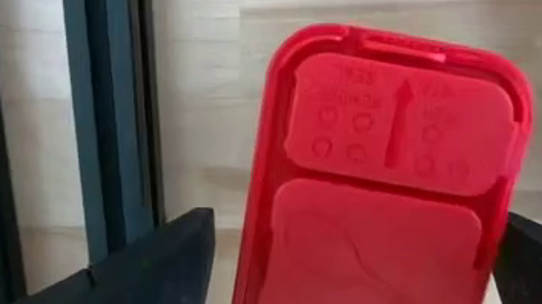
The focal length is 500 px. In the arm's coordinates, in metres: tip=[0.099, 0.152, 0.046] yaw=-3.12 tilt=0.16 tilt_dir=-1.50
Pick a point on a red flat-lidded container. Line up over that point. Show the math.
Red flat-lidded container: at (380, 200)
Going straight down, the gripper lands at: (349, 231)
Gap right in the image: about 0.004 m
Gap up in the image: about 0.011 m
Image right, in the arm's axes = (cos(yaw), sin(yaw)) = (cos(-3.12), sin(-3.12)) = (-1.000, -0.022)
Image up, in the arm's axes = (-sin(yaw), cos(yaw)) = (0.022, -1.000)
Move = gap right * image right + gap up * image up = 0.004 * (-1.000, -0.022) + 0.011 * (0.022, -1.000) = (-0.004, -0.011) m
New position = tip + move = (0.099, 0.152) + (-0.004, -0.011) = (0.095, 0.141) m
Distance to move = sqrt((-0.004)^2 + (-0.011)^2) = 0.012 m
Lined up before the move (within 0.02 m)? 0.012 < 0.02, so yes
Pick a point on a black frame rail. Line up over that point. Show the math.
Black frame rail: at (108, 63)
Going straight down, the gripper lands at: (349, 231)
Gap right in the image: about -0.070 m
Gap up in the image: about 0.036 m
Image right, in the arm's axes = (cos(yaw), sin(yaw)) = (cos(-3.12), sin(-3.12)) = (-1.000, -0.022)
Image up, in the arm's axes = (-sin(yaw), cos(yaw)) = (0.022, -1.000)
Move = gap right * image right + gap up * image up = -0.070 * (-1.000, -0.022) + 0.036 * (0.022, -1.000) = (0.071, -0.034) m
New position = tip + move = (0.099, 0.152) + (0.071, -0.034) = (0.170, 0.118) m
Distance to move = sqrt(0.071^2 + (-0.034)^2) = 0.079 m
Lined up before the move (within 0.02 m)? 0.079 >= 0.02, so no
